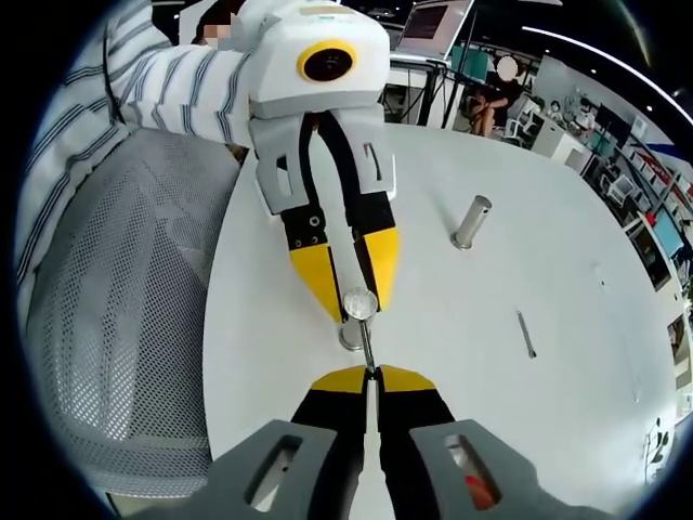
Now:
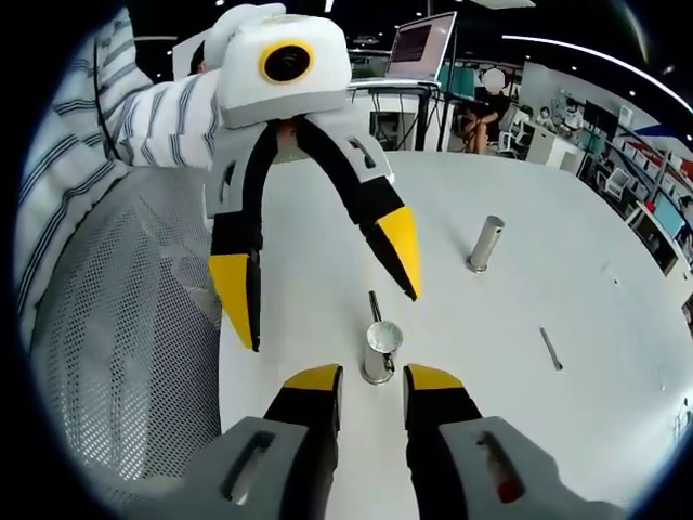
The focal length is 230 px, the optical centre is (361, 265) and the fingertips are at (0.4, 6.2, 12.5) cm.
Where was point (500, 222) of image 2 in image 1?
[488, 203]
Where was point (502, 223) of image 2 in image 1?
[490, 204]
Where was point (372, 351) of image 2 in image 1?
[349, 318]
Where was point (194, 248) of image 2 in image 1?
[189, 210]
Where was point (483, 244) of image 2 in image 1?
[469, 222]
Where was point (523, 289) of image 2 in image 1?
[505, 272]
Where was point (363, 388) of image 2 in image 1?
[340, 353]
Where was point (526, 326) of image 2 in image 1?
[503, 308]
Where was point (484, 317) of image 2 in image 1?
[462, 294]
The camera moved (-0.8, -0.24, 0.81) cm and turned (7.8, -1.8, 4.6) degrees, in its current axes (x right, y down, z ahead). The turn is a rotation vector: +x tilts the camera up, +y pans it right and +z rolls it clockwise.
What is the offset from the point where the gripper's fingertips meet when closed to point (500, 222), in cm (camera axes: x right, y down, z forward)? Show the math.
In image 1: (488, 203)
Lens distortion: too large to triangulate
Depth by eye ≈ 19.3 cm
Right of the camera ≈ 13.6 cm
Down from the camera ≈ -4.2 cm
Offset = (right, down, depth) - fingertips = (13.6, -4.2, 19.3) - (0.4, 6.2, 12.5) = (13.2, -10.4, 6.8) cm
Between the fingers? no
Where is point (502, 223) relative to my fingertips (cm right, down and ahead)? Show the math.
In image 1: (490, 204)
Lens distortion: too large to triangulate
Depth by eye ≈ 19.2 cm
Right of the camera ≈ 13.8 cm
Down from the camera ≈ -4.0 cm
Offset = (right, down, depth) - fingertips = (13.8, -4.0, 19.2) - (0.4, 6.2, 12.5) = (13.4, -10.2, 6.7) cm
Between the fingers? no
